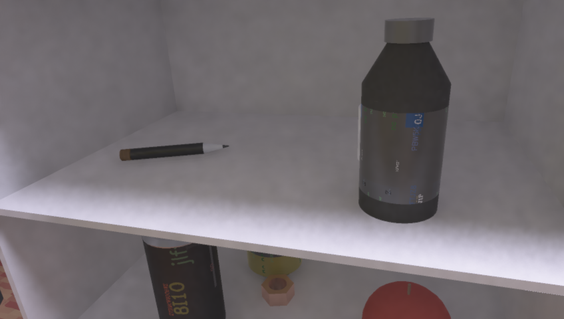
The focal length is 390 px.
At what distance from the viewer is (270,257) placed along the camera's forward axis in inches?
18.03

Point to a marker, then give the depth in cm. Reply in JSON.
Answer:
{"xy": [167, 151], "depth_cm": 40.5}

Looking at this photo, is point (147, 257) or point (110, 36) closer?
point (147, 257)

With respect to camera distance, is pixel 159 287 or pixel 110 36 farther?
pixel 110 36

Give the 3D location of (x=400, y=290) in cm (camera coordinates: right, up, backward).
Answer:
(10.4, -11.4, -34.3)

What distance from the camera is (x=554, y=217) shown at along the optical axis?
0.878 feet

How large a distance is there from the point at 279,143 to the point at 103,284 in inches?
10.52

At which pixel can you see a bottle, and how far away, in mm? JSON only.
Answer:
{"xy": [403, 125], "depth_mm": 244}

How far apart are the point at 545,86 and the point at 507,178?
0.086 meters

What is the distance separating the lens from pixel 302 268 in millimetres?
489

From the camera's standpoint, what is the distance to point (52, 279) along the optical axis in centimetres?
39.5

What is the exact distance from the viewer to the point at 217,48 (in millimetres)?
535

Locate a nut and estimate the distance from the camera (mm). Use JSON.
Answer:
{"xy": [279, 295], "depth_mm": 426}

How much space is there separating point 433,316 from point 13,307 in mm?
461

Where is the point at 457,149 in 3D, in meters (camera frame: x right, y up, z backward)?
(0.174, 0.010, -0.390)

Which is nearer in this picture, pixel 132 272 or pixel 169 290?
pixel 169 290

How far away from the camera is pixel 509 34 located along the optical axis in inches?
16.88

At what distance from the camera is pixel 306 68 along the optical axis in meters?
0.509

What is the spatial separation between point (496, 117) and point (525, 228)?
24.6 centimetres

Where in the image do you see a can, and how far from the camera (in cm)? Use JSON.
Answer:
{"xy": [185, 279], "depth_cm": 35.4}

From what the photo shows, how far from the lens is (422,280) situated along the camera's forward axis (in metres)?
0.459
